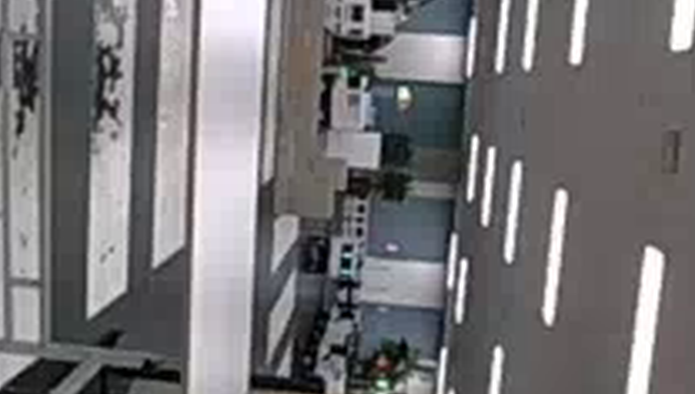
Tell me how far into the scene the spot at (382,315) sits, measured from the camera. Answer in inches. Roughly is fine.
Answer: 492
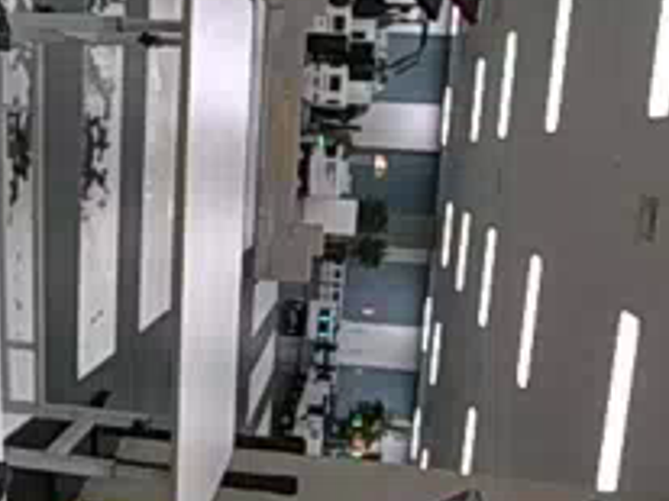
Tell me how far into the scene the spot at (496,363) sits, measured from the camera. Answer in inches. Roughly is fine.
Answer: 314
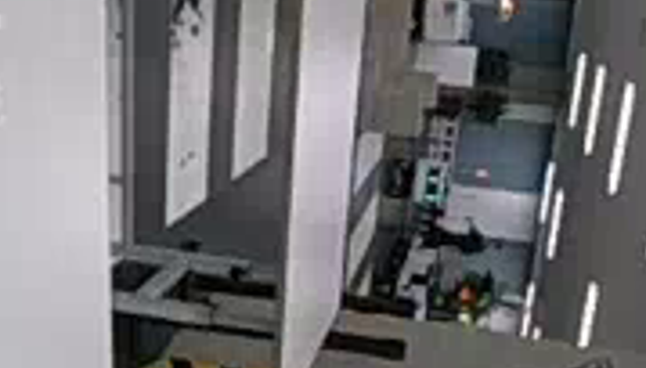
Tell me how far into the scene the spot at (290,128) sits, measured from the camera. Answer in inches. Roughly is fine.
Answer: 49
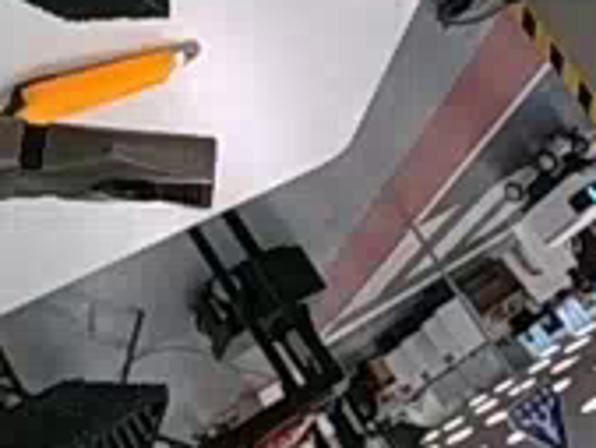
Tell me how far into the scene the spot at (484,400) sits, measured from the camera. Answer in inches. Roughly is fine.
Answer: 353
